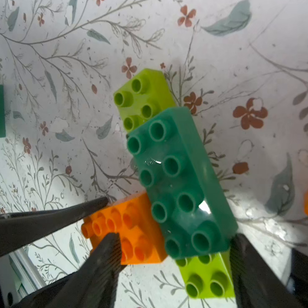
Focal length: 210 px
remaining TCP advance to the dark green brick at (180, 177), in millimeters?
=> Approx. 19 millimeters.
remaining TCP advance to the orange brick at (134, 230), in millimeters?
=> Approx. 18 millimeters.
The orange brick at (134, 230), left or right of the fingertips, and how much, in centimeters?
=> 2.4 centimeters left.
